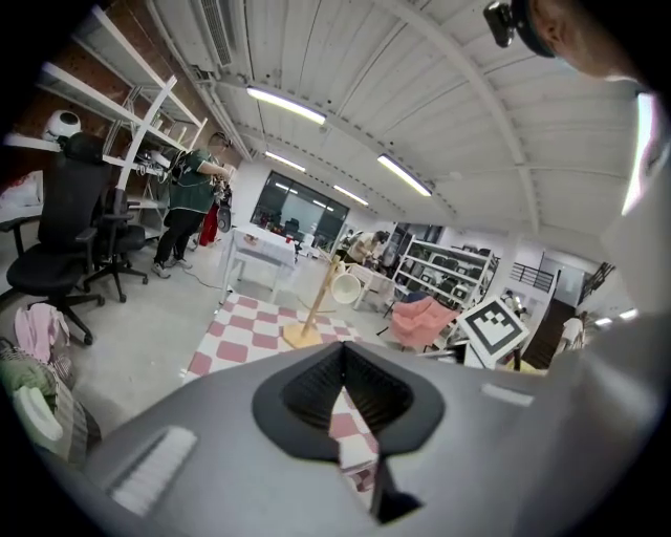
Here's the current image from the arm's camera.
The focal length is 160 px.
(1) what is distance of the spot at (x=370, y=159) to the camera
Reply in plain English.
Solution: About 9.4 ft from the camera.
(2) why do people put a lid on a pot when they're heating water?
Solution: it traps the heat and steam, so the water boils faster.
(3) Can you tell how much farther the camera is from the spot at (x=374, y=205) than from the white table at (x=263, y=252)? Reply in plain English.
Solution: Roughly 10.5 ft farther from the camera.
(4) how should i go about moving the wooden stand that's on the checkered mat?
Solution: grip it low on the pole and keep it upright so it doesn't tip over.
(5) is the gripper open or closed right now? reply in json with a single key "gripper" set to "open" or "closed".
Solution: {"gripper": "open"}
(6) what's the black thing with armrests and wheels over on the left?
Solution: an office chair
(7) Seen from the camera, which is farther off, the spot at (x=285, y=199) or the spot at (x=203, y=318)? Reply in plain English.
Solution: the spot at (x=285, y=199)
